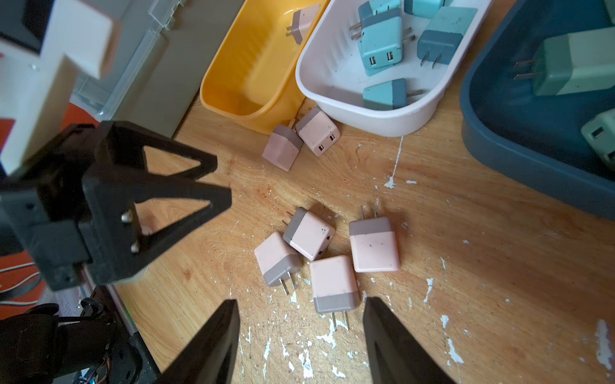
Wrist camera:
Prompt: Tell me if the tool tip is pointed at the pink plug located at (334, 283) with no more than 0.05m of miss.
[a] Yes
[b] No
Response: [b] No

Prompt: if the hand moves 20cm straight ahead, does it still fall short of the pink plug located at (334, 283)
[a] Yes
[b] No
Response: [b] No

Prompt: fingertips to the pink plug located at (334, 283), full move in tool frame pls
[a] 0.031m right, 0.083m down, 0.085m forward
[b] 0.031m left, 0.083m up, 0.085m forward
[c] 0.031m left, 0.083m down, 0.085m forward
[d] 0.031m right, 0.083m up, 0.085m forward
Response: [a] 0.031m right, 0.083m down, 0.085m forward

